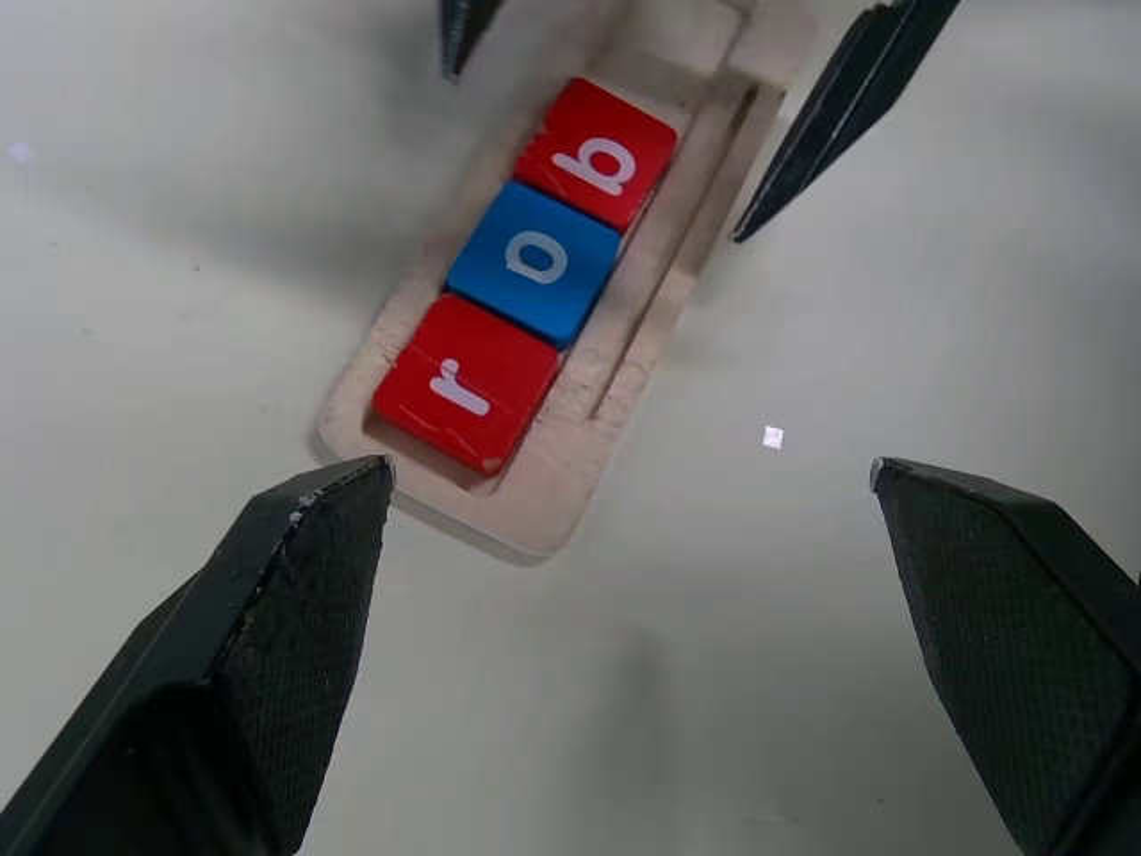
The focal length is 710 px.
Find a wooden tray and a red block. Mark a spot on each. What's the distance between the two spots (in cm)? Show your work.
Wooden tray: at (706, 66), depth ≈ 18.5 cm
Red block: at (599, 156), depth ≈ 16.7 cm
Offset in the image plane ≈ 4.3 cm
Depth offset = 18.5 - 16.7 = 1.8 cm
Distance = sqrt(offset in the image plane^2 + depth offset^2) = sqrt(4.3^2 + 1.8^2) = 4.7 cm
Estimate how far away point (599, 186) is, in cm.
16.5
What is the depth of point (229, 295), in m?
0.152
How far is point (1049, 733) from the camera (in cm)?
6.5
